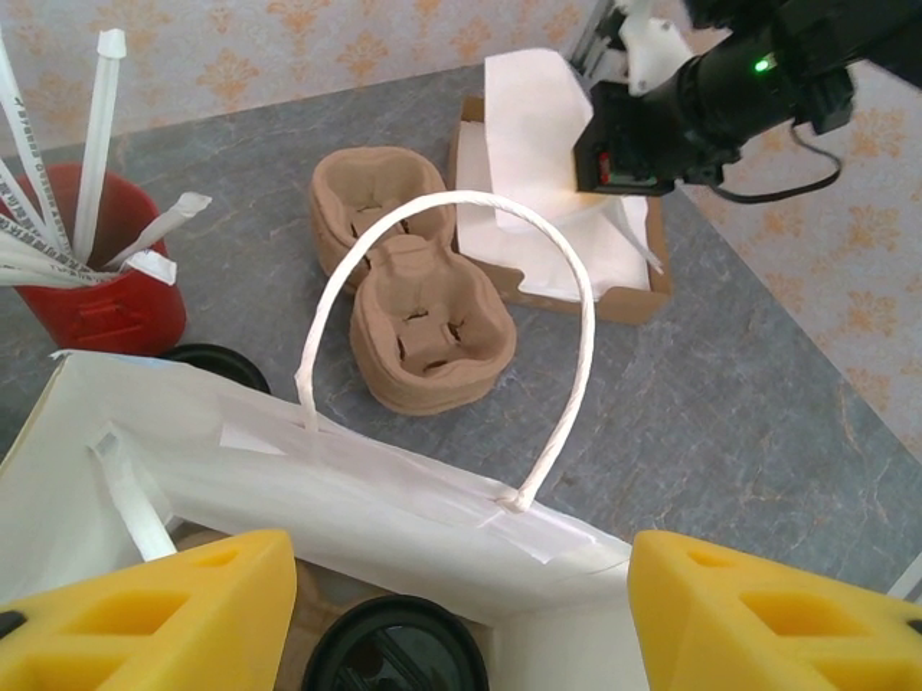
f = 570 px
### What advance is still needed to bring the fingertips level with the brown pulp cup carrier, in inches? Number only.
13.5

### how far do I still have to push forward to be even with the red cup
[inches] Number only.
9.4

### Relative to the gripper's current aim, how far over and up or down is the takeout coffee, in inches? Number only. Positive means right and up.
(-1.3, -6.8)

